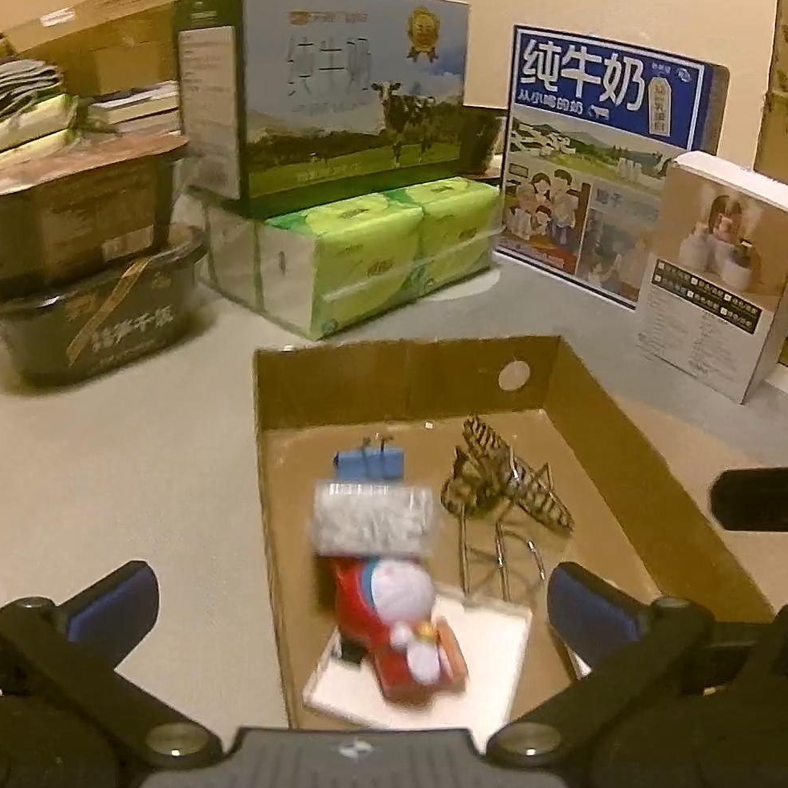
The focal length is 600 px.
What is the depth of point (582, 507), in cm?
34.9
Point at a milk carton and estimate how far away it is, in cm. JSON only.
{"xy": [339, 82], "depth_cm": 45.4}
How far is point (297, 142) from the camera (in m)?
0.461
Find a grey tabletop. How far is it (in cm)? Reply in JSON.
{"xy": [50, 475], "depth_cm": 36.0}
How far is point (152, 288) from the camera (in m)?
0.444
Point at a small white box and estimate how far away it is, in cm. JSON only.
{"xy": [732, 267], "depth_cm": 41.2}
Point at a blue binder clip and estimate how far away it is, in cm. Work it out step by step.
Position in the image: (371, 465)
Edges: (332, 461), (404, 461)
Apparent span = 404 − 332 = 72 px
Physical span ≈ 4.2 cm
Depth = focal length × physical span ÷ apparent span = 600 × 4.2 ÷ 72 = 35.0 cm
